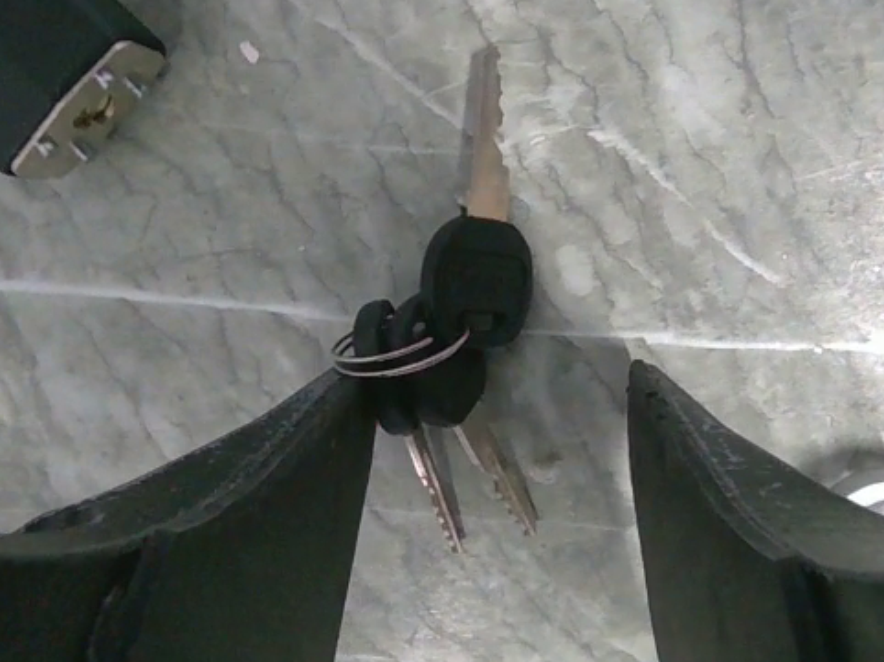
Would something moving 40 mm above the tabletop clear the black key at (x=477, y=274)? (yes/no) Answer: Yes.
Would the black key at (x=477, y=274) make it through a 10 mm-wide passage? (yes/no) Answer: No.
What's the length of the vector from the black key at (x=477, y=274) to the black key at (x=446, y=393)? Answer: Roughly 22 mm.
